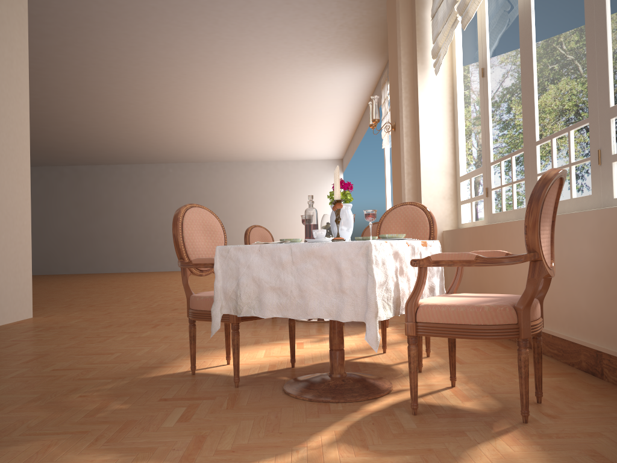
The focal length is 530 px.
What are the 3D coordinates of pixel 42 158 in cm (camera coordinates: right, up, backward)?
(-901, 270, -1811)

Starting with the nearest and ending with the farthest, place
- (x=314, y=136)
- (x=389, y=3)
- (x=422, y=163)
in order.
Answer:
(x=422, y=163) → (x=389, y=3) → (x=314, y=136)

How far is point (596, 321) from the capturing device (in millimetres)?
2551

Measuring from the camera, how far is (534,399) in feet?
7.31

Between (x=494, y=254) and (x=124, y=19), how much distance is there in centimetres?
705

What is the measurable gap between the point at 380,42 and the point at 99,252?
1461 cm

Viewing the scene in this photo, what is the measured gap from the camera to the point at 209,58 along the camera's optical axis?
9243 mm

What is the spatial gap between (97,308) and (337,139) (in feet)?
36.5

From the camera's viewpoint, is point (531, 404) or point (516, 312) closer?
point (516, 312)

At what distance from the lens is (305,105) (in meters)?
12.4

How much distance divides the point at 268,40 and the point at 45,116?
706cm

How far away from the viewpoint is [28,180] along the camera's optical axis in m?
5.78

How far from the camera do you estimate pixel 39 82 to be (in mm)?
10238

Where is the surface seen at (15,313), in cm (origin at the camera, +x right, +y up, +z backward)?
(-298, -77, -544)

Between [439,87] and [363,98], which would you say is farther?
[363,98]

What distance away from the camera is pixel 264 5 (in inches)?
287

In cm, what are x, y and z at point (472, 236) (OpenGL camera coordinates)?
(134, 2, -437)

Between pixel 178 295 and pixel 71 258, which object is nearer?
pixel 178 295

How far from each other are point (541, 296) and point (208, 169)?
1849cm

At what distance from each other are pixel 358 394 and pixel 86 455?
1097 millimetres

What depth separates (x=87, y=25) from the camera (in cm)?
778

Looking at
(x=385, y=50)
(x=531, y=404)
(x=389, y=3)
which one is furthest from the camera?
(x=385, y=50)

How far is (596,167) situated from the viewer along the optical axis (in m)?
2.79
